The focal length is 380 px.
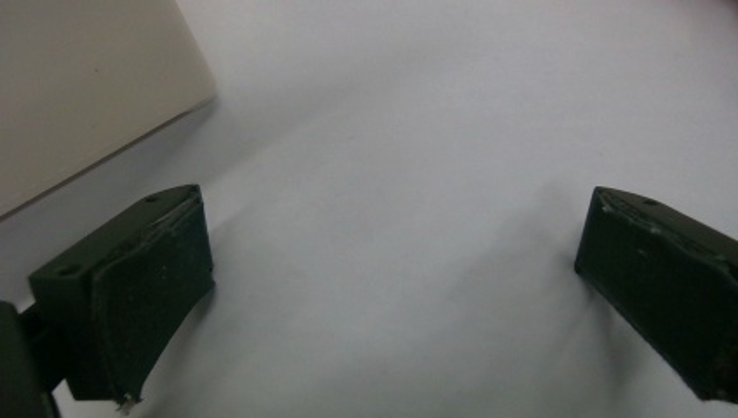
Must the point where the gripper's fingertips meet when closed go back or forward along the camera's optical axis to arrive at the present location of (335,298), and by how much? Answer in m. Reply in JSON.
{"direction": "back", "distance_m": 0.018}

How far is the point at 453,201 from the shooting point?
0.105 metres

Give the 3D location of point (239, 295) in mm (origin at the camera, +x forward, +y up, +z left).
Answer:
(93, -21, 32)

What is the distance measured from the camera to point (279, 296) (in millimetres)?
93

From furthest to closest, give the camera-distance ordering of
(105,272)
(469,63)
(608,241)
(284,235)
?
1. (469,63)
2. (284,235)
3. (608,241)
4. (105,272)

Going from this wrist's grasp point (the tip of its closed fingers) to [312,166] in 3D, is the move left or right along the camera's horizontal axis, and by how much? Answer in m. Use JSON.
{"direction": "left", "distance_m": 0.026}

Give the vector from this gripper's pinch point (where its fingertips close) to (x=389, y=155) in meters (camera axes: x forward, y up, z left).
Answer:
(-0.001, 0.017, 0.004)

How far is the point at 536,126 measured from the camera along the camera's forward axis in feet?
0.382

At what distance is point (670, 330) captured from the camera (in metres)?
0.065

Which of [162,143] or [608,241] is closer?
[608,241]

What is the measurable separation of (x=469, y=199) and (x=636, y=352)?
5.2cm

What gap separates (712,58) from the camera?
0.131 meters

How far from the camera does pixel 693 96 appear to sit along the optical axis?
0.407 feet

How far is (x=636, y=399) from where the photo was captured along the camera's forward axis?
80mm

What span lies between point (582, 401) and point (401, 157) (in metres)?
0.075

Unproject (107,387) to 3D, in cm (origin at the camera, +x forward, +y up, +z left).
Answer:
(5.4, -2.6, 3.8)

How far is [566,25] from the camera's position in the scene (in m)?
0.135

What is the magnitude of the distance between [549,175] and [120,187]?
0.396 feet

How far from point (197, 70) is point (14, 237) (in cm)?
6.1

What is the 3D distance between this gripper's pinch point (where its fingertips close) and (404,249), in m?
0.015

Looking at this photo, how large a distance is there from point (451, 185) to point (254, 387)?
0.071 m

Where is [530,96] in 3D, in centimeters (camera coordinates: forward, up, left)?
(12.1, 3.6, -5.2)

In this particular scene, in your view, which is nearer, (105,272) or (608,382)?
(105,272)

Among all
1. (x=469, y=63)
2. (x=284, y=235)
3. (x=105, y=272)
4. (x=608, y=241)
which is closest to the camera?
(x=105, y=272)

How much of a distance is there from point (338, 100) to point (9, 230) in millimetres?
90

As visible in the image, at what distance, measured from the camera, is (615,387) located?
8.6cm

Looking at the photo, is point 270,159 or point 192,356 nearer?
point 192,356
